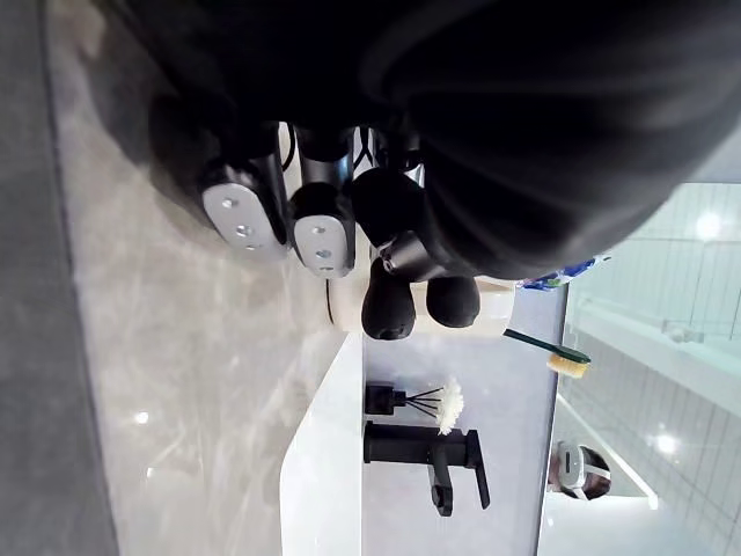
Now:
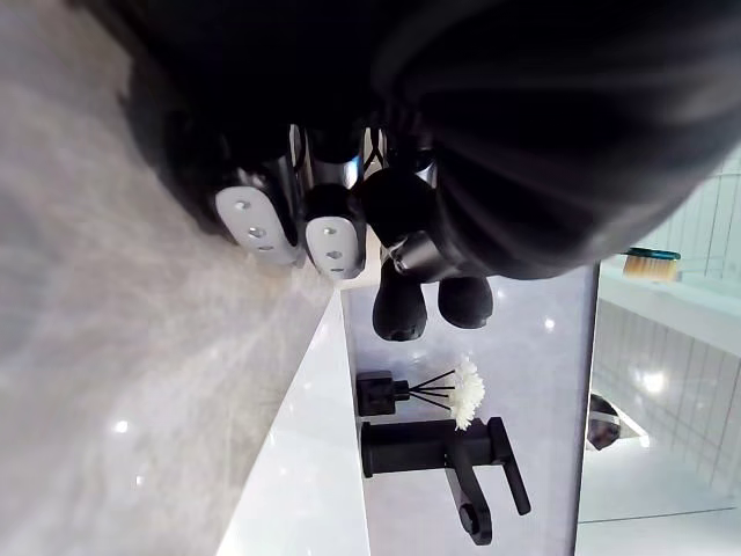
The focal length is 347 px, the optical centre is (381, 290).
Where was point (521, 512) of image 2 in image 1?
[484, 506]
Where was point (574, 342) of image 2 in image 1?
[545, 379]
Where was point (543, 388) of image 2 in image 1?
[518, 414]
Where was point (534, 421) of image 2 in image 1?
[509, 441]
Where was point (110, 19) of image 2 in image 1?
on the gripper
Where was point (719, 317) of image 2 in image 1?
out of view
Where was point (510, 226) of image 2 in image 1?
on the gripper
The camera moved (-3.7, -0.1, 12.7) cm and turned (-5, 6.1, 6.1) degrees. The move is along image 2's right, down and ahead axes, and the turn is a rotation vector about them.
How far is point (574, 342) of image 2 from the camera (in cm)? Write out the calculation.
Same point in image 1: (545, 379)
Lens distortion: small
Without the rotation = (545, 379) rotated by (5, -6.1, -6.1) degrees = (506, 329)
Shift in x = 506 - 574 = -68 px
Pixels from centre = 506 - 381 = 125 px
Depth = (focal length · move right - pixels from centre · move ahead) / shift = (347 · (-3.7) - 125 · 12.7) / (-68) = (-1283.9 - 1587.5) / (-68) = -2871.4 / (-68) = 42.2 cm
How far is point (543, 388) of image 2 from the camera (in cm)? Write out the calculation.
Same point in image 1: (518, 414)
Lens distortion: small
Without the rotation = (518, 414) rotated by (5, -6.1, -6.1) degrees = (484, 365)
Shift in x = 484 - 543 = -59 px
Pixels from centre = 484 - 381 = 103 px
Depth = (focal length · move right - pixels from centre · move ahead) / shift = (347 · (-3.7) - 103 · 12.7) / (-59) = (-1283.9 - 1308.1) / (-59) = -2592 / (-59) = 43.9 cm
